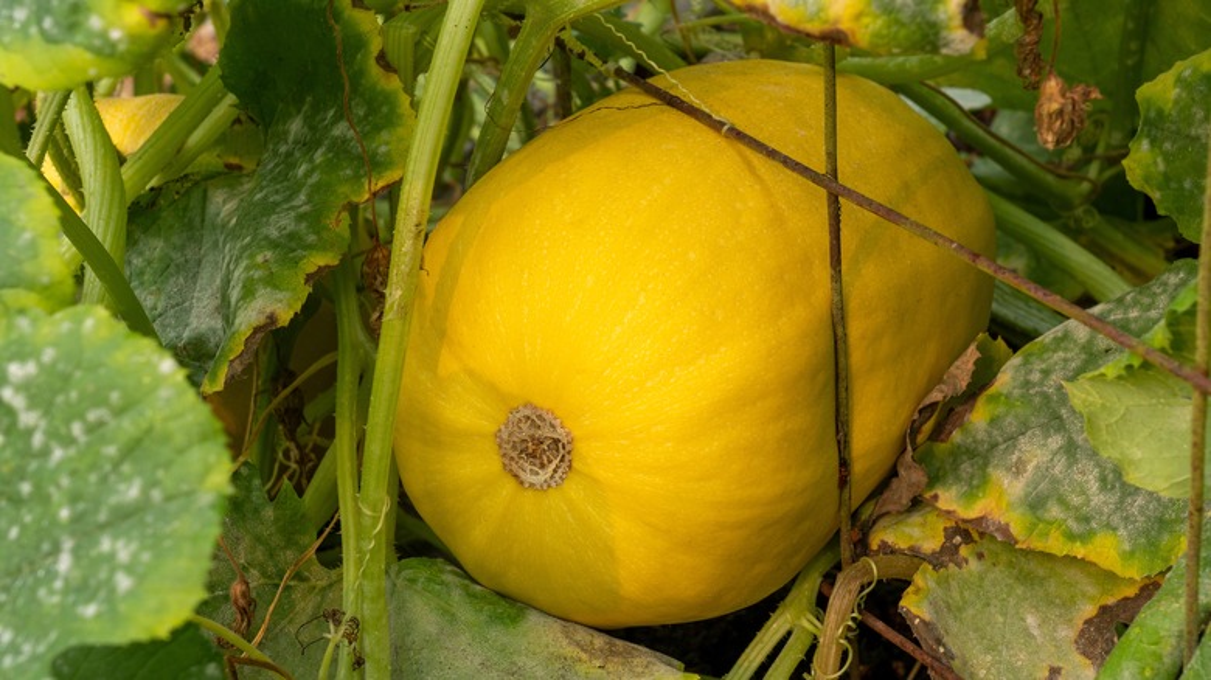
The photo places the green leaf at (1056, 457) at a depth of 78.8 cm.
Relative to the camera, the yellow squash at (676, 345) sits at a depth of 76.3 cm.
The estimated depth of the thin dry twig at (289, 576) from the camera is 81.5 cm.
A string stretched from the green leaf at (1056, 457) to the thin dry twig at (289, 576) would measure 28.4 cm.
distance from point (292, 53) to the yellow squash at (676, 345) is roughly 18.5 cm
